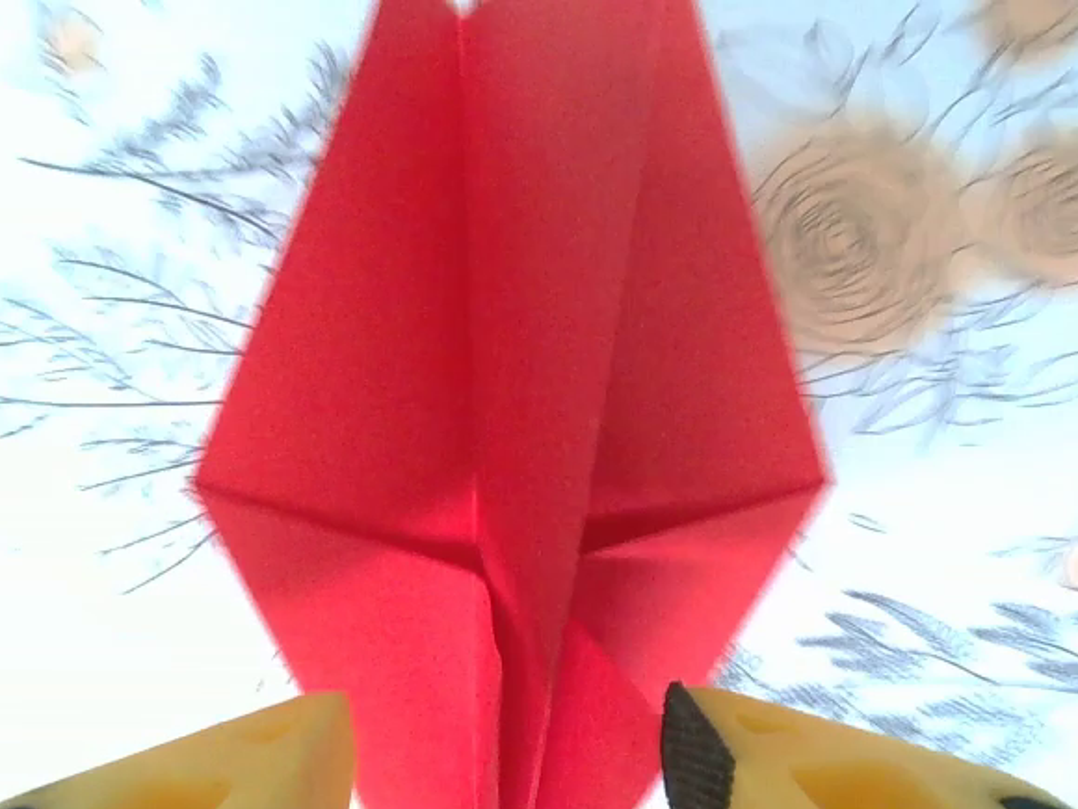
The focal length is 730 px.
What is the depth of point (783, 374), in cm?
13.0
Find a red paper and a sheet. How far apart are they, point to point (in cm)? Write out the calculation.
Red paper: at (396, 501), depth ≈ 12.7 cm
Sheet: at (112, 157), depth ≈ 14.0 cm
Offset across the image ≈ 8.8 cm
Depth offset = 14.0 - 12.7 = 1.3 cm
Total distance = sqrt(offset across the image^2 + depth offset^2) = sqrt(8.8^2 + 1.3^2) = 8.9 cm
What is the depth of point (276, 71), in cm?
13.8
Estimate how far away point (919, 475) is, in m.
0.139
